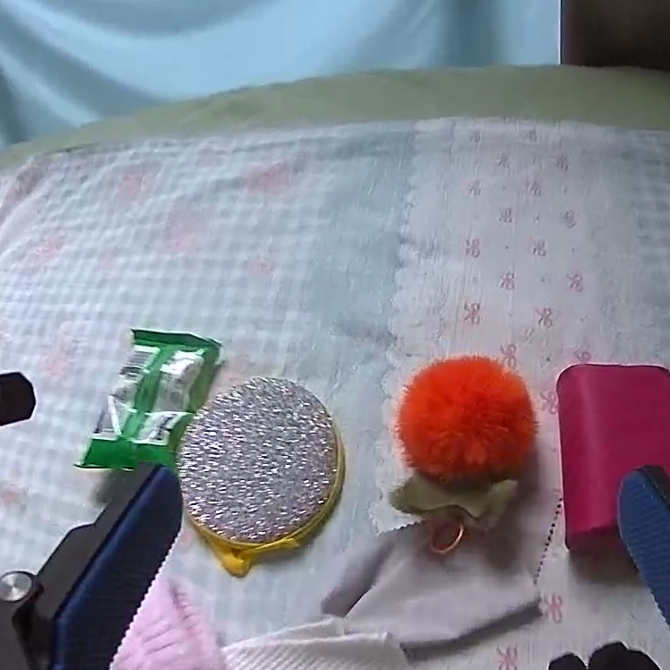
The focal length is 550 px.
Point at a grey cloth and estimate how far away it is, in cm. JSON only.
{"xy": [392, 584], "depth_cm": 26.4}
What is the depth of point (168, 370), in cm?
33.8
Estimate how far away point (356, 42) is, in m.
0.746
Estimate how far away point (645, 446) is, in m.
0.250
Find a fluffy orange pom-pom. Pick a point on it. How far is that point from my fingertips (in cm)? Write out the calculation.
Where the fingertips would meet: pixel (401, 467), depth ≈ 12.9 cm
Fluffy orange pom-pom: pixel (467, 415), depth ≈ 26.2 cm
Forward = object depth − fingertip depth = 26.2 − 12.9 = 13.3 cm
Right of the fingertips ≈ 3.3 cm
Down from the fingertips ≈ 1.2 cm
Straight-line distance = √(forward² + right² + down²) = √(13.3² + 3.3² + 1.2²) = 13.8 cm
